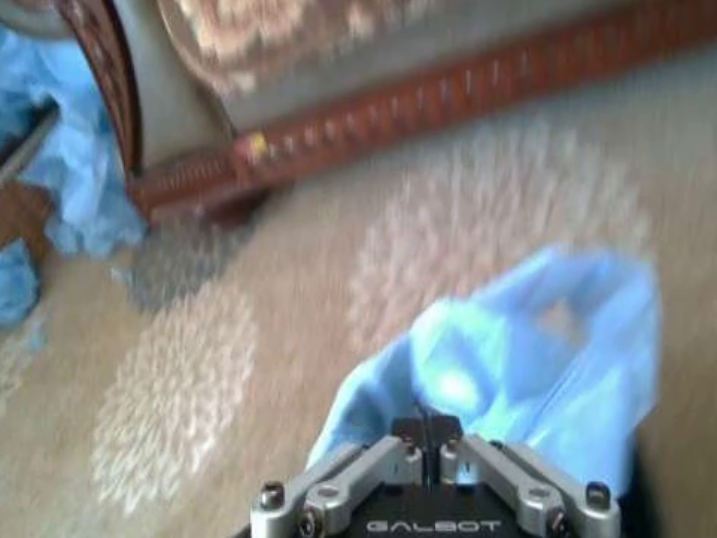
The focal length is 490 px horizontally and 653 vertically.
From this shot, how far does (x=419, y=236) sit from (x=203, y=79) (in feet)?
1.228

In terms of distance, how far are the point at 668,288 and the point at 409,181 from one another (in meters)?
0.443

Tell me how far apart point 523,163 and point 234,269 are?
558 mm

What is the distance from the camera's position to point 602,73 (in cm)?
67.3

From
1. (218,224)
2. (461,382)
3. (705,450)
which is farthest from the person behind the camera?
(218,224)

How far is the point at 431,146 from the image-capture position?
897 millimetres

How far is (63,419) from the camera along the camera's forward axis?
3.062 feet

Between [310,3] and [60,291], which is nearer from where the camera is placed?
[310,3]

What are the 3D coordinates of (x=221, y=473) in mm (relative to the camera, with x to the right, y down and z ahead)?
(-196, 221, 715)

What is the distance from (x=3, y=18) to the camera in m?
0.797

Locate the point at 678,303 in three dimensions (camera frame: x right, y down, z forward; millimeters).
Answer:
(386, 31, 556)

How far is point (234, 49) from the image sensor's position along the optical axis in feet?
2.195

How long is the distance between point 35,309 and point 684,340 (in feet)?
4.325

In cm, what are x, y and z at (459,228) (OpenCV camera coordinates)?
(16.2, -4.8, 76.6)

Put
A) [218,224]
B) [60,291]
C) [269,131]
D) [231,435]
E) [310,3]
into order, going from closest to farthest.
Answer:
[310,3], [231,435], [269,131], [218,224], [60,291]

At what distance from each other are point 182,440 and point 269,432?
0.158m

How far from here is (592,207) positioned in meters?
0.680

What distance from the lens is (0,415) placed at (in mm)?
1025

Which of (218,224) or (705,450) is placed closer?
(705,450)

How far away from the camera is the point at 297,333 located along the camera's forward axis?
2.628 ft

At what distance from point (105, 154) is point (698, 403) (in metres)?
1.134

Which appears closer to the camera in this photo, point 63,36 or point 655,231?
point 655,231

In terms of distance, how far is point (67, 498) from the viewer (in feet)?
2.679
